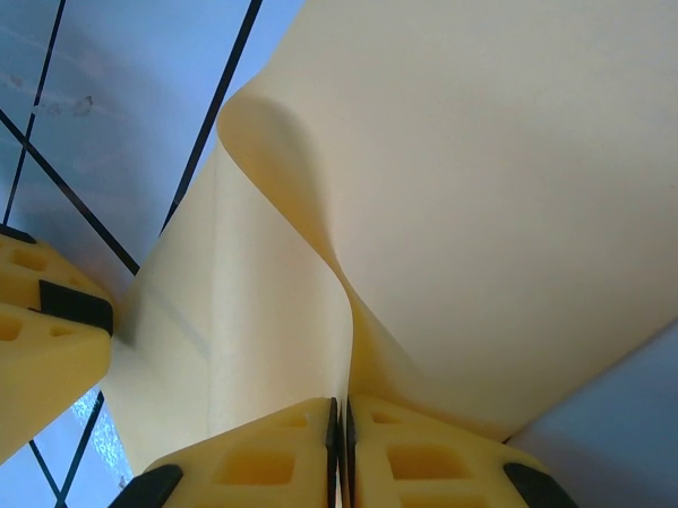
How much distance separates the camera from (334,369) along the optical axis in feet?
0.316

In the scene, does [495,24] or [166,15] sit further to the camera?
[166,15]

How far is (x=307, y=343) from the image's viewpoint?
10.0cm

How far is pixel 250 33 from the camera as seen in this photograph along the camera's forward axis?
0.111 metres

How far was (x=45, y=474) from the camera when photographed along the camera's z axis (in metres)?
0.172

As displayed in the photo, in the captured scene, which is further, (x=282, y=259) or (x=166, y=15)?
(x=166, y=15)

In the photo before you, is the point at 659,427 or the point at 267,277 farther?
the point at 267,277

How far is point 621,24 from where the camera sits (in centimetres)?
6.8

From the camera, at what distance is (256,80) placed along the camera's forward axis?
4.34 inches

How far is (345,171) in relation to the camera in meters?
0.096

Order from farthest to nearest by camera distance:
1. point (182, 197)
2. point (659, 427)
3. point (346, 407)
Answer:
point (182, 197), point (346, 407), point (659, 427)

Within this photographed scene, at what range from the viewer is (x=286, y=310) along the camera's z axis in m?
0.103

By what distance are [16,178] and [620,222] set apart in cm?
21.7

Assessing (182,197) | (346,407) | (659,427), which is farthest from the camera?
(182,197)

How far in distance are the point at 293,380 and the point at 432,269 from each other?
42 mm

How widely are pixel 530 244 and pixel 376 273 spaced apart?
30 mm

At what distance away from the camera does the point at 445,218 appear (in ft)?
0.275

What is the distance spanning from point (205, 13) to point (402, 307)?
3.77 inches

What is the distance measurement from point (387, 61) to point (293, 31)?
0.090 ft

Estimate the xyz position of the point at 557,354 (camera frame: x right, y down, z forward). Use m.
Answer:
(0.036, 0.017, 0.073)

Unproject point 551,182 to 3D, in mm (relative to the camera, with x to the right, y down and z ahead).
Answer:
(35, -12, 74)

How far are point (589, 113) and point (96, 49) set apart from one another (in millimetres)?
154

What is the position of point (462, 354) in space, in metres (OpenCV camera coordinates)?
(0.023, 0.018, 0.082)
